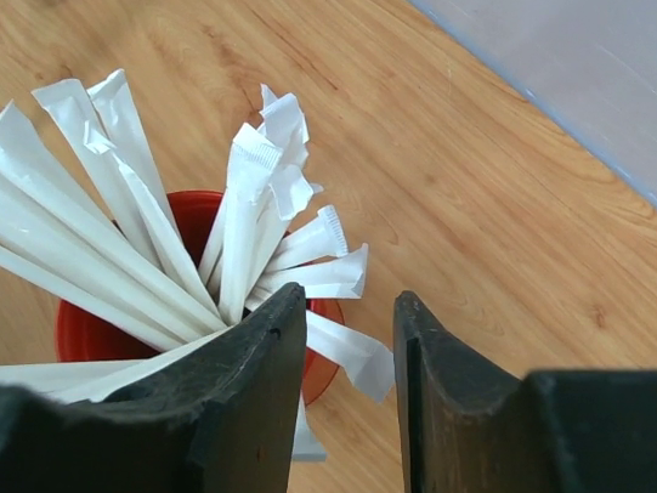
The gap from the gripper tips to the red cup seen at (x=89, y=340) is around 5.5 in.
